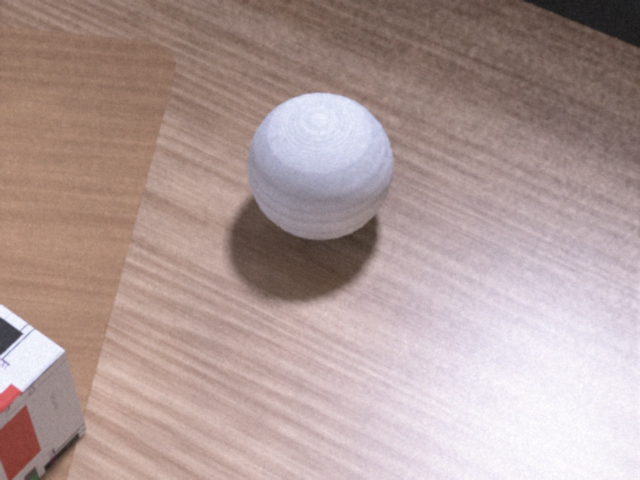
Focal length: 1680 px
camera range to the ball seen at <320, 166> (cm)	62.2
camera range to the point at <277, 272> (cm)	65.6
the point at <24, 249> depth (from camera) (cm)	66.5
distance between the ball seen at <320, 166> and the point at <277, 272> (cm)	5.5
